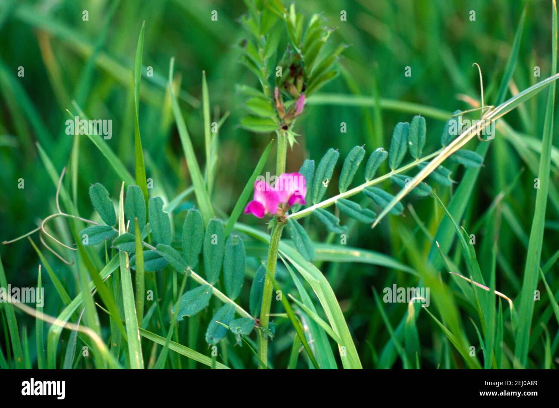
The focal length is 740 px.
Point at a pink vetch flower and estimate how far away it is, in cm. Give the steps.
Location: (277, 195)
Opposite edges: (244, 210), (305, 182)
Apparent size = √((305 − 244)² + (210 − 182)²) = 67 px
Actual size ≈ 2.0 cm
Distance from the camera = focal length × actual size / apparent size = 740 × 2.0 / 67 = 22.1 cm
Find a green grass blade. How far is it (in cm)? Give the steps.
Location: (137, 137)
Opposite edges: (142, 23), (147, 212)
Apparent size = √((147 − 142)² + (212 − 23)²) = 189 px
Actual size ≈ 6.5 cm
Distance from the camera = focal length × actual size / apparent size = 740 × 6.5 / 189 = 25.4 cm
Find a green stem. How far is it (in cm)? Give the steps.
Location: (268, 288)
Opposite edges: (261, 360), (277, 222)
Apparent size = √((277 − 261)² + (360 − 222)²) = 139 px
Actual size ≈ 4.3 cm
Distance from the camera = focal length × actual size / apparent size = 740 × 4.3 / 139 = 22.9 cm
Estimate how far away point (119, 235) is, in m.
0.240
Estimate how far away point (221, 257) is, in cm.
24.2
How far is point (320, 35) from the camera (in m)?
0.219
